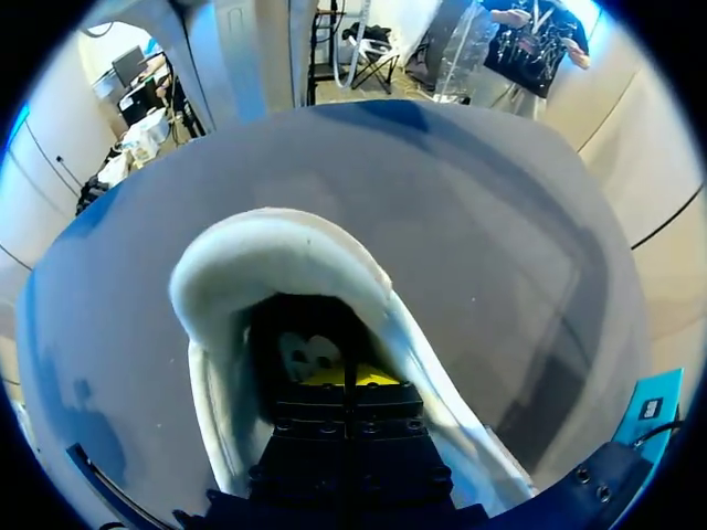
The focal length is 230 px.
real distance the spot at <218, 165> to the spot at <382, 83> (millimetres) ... 2261
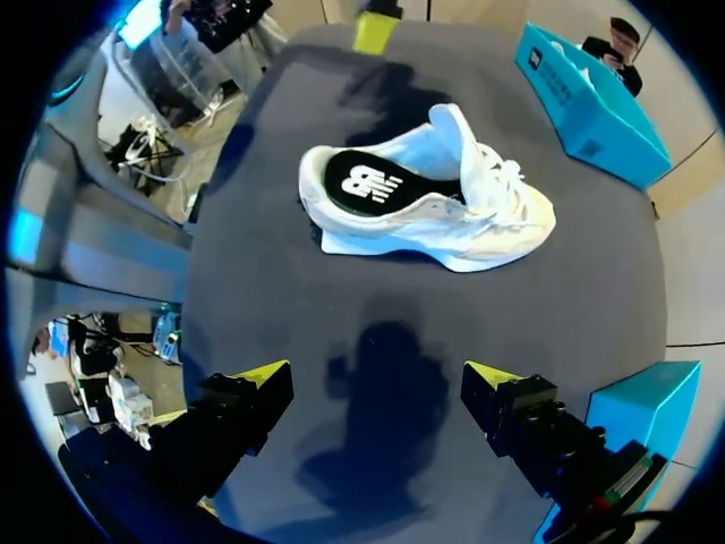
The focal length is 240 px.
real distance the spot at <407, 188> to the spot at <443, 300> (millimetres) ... 130
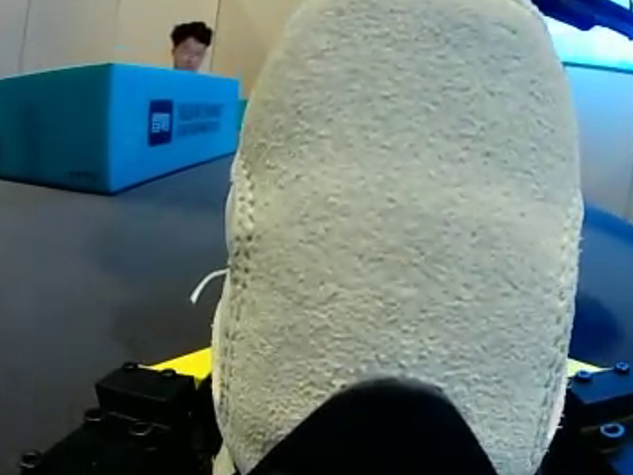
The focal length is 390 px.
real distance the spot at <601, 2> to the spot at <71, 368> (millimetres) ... 260
